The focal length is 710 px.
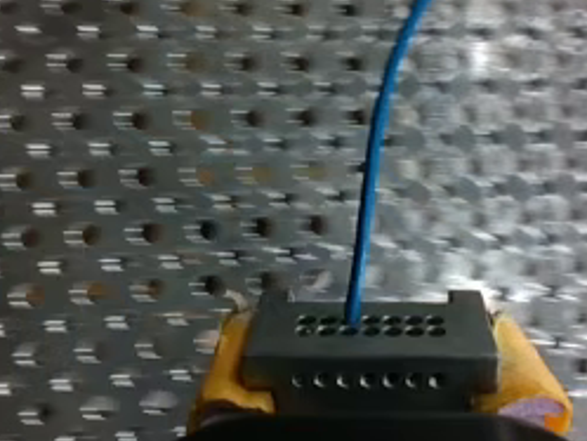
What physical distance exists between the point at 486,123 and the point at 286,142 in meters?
0.08

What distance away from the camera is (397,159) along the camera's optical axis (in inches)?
10.38

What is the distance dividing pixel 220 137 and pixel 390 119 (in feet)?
0.21

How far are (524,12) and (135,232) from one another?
0.17 meters

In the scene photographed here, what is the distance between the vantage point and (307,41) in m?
0.26

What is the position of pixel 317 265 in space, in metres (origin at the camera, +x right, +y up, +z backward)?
(0.009, -0.016, -0.260)

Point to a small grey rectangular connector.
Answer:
(371, 343)

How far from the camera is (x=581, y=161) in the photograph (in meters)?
0.27

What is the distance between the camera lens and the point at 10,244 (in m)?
0.25

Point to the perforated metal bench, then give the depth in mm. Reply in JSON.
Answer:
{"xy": [34, 178], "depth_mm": 254}

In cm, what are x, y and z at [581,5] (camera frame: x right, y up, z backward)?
(11.2, 8.4, -27.3)

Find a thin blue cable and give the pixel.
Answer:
(376, 154)

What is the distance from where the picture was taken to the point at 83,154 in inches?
10.05

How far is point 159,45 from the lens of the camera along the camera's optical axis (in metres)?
0.26

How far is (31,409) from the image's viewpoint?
250mm

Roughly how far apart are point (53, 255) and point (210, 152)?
0.07 m

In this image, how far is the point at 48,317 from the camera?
0.25 m
